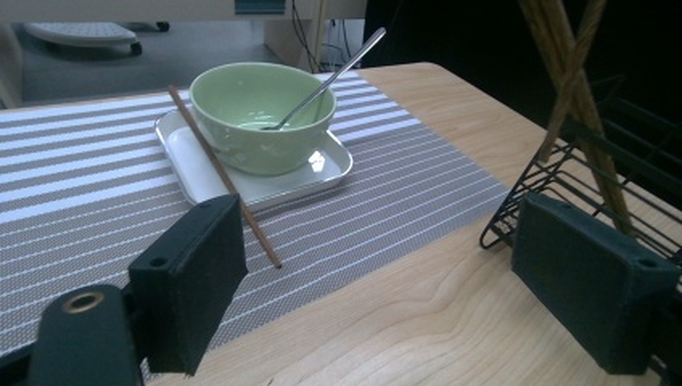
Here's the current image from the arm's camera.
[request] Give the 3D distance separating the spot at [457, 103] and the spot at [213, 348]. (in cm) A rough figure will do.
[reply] 45 centimetres.
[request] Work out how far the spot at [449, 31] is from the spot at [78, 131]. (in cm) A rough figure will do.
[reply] 123 centimetres.
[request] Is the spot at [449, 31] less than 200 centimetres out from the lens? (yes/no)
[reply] Yes.
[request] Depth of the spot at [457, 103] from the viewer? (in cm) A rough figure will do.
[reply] 51 centimetres.
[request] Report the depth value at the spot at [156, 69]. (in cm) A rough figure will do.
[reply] 160 centimetres.
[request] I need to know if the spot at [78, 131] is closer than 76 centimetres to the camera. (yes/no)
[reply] Yes.
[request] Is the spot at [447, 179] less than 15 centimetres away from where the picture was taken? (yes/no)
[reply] No.
